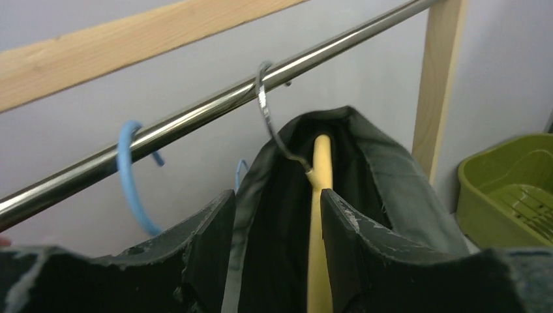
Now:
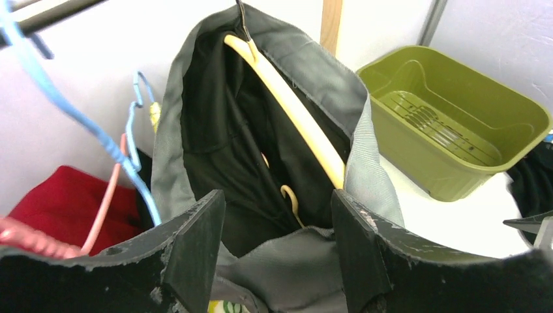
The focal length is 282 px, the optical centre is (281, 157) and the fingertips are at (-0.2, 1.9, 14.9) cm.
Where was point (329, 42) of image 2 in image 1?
[425, 144]
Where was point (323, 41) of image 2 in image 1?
[416, 144]
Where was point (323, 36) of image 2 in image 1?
[417, 139]
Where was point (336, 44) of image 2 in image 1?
[435, 148]
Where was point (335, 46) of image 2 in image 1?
[433, 150]
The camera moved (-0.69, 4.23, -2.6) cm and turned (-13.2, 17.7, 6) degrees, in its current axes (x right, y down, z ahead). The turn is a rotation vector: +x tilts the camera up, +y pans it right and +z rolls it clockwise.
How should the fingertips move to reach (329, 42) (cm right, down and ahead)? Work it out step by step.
Match in image 1: (425, 144)
Lens distortion: small
Without the rotation = (425, 144) rotated by (13.2, -17.7, -6) degrees = (326, 71)
Disparity in y = 71 - 42 = 29 px
Pixels from centre = 71 - 157 = -86 px
Depth = (focal length * move down - pixels from centre * move ahead) / disparity = (282 * 4.23 - (-86) * (-2.6)) / 29 = (1192.86 - 223.6) / 29 = 969.26 / 29 = 33.4 cm
Right of the camera = (x - centre x) * depth / focal length = (329 - 281) * 33.4 / 282 = 5.7 cm
Down from the camera = (y - centre y) * depth / focal length = (42 - 157) * 33.4 / 282 = -13.6 cm
Offset = (right, down, depth) - fingertips = (5.7, -13.6, 33.4) - (-0.2, 1.9, 14.9) = (5.9, -15.5, 18.5) cm
Between the fingers? no
